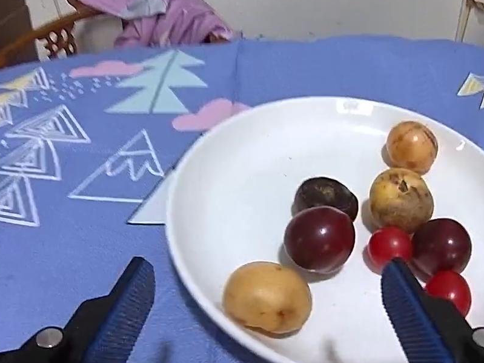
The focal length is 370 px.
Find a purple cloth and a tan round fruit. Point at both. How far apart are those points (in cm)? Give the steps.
Purple cloth: at (156, 2), depth ~ 87.5 cm
Tan round fruit: at (267, 295), depth ~ 16.7 cm
Gap across the image ~ 56.9 cm
Depth gap = 87.5 - 16.7 = 70.8 cm
Total distance = sqrt(gap across the image**2 + depth gap**2) = sqrt(56.9**2 + 70.8**2) = 90.8 cm
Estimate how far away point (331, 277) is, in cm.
21.8
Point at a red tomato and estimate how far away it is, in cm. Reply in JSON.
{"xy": [446, 284], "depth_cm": 18.0}
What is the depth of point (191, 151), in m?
0.265
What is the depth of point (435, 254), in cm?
20.0
